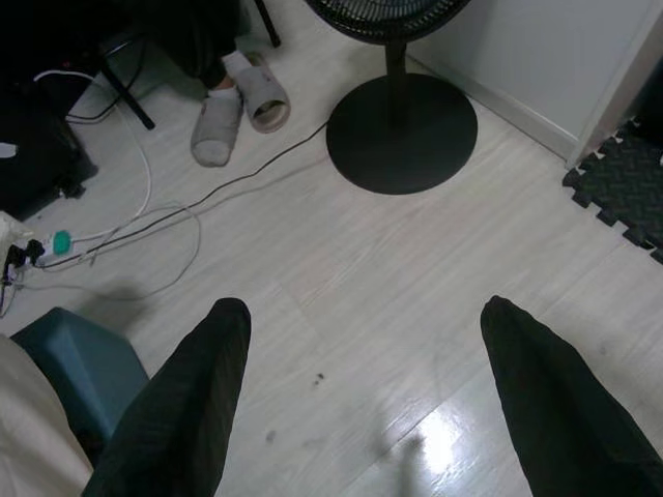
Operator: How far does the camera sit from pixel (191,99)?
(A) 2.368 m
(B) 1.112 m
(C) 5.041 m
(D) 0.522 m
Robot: B
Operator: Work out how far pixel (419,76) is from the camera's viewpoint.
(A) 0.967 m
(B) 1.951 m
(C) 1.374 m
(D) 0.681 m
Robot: A
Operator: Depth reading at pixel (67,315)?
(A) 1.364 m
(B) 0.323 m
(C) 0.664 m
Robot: C
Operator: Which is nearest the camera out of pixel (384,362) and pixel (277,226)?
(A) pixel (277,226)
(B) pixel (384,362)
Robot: B
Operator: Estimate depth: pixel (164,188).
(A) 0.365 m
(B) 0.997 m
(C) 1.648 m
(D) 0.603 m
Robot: B
